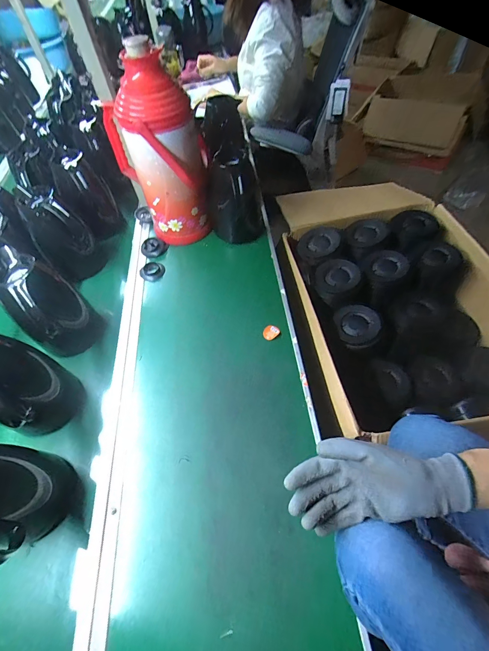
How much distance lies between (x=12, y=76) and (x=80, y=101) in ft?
2.01

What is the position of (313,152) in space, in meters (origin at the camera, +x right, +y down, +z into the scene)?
(0.290, -0.731, 1.281)

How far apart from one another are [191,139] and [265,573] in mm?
802

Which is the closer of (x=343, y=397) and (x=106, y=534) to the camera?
(x=106, y=534)

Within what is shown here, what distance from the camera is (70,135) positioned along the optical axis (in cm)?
80.6

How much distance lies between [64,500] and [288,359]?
44.8 centimetres

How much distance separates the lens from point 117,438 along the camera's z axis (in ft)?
1.75

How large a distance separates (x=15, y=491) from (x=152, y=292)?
44.6 centimetres

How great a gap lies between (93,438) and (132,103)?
0.65m

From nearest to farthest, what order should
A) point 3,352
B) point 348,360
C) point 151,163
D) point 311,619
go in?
1. point 311,619
2. point 3,352
3. point 151,163
4. point 348,360

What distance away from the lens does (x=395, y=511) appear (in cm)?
33.1

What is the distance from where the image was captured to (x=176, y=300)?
2.373 feet

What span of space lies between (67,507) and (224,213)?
678 millimetres

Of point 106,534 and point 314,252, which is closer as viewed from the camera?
point 106,534

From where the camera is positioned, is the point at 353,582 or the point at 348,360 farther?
the point at 348,360

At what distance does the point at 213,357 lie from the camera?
0.63 metres

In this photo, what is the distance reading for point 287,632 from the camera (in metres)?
0.39

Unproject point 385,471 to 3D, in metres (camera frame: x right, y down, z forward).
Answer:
(0.150, 0.155, 0.322)

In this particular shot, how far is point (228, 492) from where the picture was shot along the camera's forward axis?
48.4cm

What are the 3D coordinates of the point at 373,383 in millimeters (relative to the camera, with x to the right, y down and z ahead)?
(305, 139, 720)

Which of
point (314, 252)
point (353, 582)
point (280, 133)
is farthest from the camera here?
point (280, 133)

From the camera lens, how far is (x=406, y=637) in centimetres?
30.5

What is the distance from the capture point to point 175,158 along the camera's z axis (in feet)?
2.04
